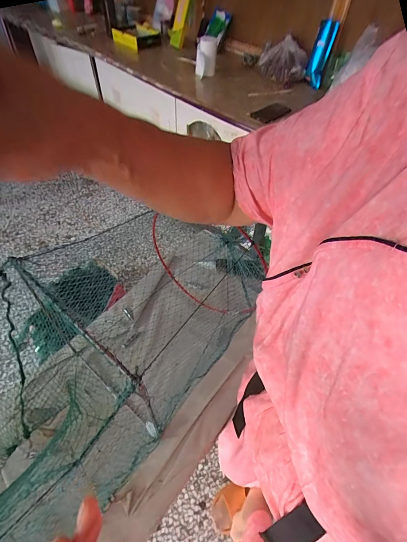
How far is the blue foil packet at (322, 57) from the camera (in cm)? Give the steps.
Edge pixels: (332, 18), (310, 86)
Actual span ≈ 29.7 cm
Span in the image = √((332 - 310)² + (86 - 18)²) = 71 px
Focal length ≈ 300 px
Depth = focal length · actual span / span in the image = 300 · 29.7 / 71 = 125.5 cm
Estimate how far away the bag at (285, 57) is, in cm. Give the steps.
Edge pixels: (291, 34), (267, 78)
Actual span ≈ 22.5 cm
Span in the image = √((291 - 267)² + (78 - 34)²) = 50 px
Depth = focal length · actual span / span in the image = 300 · 22.5 / 50 = 135.0 cm
